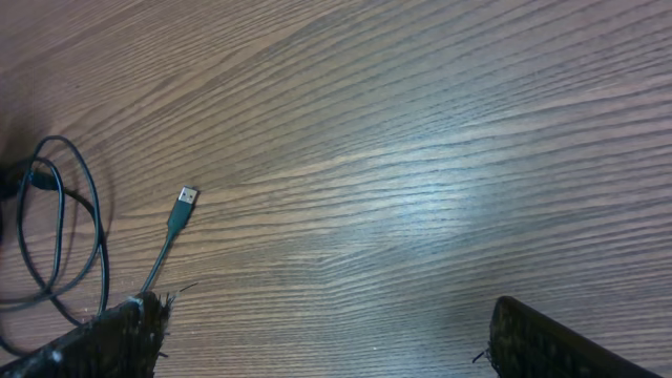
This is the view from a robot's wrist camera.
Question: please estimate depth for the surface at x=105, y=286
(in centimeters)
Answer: approximately 32.6 centimeters

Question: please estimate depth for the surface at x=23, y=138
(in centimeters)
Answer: approximately 38.8 centimeters

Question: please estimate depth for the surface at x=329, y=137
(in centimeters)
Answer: approximately 26.9 centimeters

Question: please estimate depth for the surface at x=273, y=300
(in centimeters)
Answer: approximately 27.0 centimeters

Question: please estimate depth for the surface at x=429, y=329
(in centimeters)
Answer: approximately 23.2 centimeters

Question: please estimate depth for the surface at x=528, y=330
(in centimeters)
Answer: approximately 7.8 centimeters

